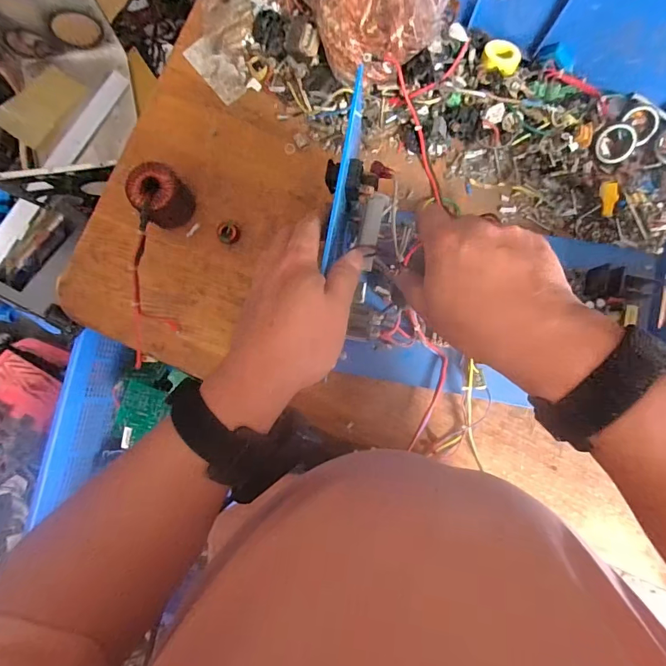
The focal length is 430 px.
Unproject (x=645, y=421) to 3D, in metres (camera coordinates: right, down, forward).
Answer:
(0.142, 0.040, 0.194)

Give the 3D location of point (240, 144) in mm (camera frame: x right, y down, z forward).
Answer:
(-128, -262, 592)

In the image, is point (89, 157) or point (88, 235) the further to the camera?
point (89, 157)

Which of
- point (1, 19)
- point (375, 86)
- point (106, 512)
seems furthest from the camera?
point (1, 19)

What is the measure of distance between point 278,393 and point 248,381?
2.0 cm

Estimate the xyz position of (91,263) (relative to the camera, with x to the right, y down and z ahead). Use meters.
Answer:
(-0.330, -0.096, 0.582)

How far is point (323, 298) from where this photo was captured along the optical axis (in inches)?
10.07

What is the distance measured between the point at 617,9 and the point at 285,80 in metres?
0.387

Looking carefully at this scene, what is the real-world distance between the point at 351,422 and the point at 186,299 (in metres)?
0.274

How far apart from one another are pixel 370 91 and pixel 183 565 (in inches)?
22.00

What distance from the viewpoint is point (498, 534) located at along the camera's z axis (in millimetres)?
264

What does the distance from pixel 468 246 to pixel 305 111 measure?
42.7cm

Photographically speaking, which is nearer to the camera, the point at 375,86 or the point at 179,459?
the point at 179,459

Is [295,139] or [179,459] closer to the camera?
[179,459]

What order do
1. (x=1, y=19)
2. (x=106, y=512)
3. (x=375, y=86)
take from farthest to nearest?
(x=1, y=19), (x=375, y=86), (x=106, y=512)

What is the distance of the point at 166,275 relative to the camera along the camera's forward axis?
0.562m

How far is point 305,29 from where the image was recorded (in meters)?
0.541

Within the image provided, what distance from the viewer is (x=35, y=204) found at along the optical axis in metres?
0.872

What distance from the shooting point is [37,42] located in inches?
34.01

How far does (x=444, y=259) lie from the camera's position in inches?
9.79

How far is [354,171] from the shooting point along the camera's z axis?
320 mm

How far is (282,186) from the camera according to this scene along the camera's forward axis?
575 millimetres

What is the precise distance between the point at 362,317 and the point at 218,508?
0.887 feet
